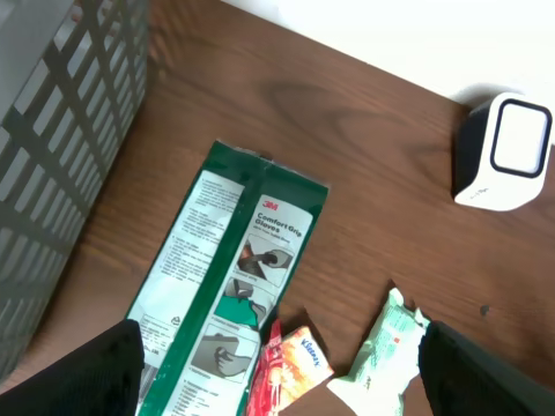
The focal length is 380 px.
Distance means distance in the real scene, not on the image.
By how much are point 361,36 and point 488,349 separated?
410mm

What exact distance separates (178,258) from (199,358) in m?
0.098

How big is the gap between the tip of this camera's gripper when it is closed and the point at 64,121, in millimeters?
183

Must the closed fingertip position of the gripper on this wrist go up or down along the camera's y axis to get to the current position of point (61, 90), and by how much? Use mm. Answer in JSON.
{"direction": "up", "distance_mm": 94}

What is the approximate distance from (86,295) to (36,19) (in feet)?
0.932

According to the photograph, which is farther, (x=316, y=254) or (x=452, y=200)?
(x=452, y=200)

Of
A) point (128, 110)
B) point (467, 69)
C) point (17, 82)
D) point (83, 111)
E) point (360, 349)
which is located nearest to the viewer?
point (17, 82)

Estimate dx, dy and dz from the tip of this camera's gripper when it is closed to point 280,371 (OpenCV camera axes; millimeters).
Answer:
(3, 116, 247)

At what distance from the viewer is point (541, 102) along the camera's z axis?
0.433 meters

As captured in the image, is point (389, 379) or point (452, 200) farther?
point (452, 200)

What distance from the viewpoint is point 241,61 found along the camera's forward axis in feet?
1.527

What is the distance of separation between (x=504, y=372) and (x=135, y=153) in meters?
0.401

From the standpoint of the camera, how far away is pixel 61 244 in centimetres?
29.0

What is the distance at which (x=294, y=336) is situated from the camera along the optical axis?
1.191 ft

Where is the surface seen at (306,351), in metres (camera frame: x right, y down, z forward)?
(0.028, 0.138, 0.359)

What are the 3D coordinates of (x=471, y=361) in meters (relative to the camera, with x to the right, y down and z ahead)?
(0.038, 0.030, 0.072)

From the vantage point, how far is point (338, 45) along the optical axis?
49.8 centimetres

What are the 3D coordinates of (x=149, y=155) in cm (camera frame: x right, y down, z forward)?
(-13.9, -5.7, 40.9)

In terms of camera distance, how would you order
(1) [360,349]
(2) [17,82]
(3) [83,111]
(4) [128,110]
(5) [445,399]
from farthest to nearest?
1. (1) [360,349]
2. (4) [128,110]
3. (3) [83,111]
4. (2) [17,82]
5. (5) [445,399]

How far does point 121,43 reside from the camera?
0.255m

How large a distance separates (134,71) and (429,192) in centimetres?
36.2

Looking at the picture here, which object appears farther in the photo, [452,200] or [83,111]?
[452,200]

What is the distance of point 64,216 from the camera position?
0.883 feet

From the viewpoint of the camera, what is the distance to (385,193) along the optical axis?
0.459 m

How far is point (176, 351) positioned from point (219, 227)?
12.6cm

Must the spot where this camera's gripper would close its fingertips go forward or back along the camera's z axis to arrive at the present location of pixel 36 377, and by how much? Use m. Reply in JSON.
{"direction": "back", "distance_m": 0.030}

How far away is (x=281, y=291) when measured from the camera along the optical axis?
370mm
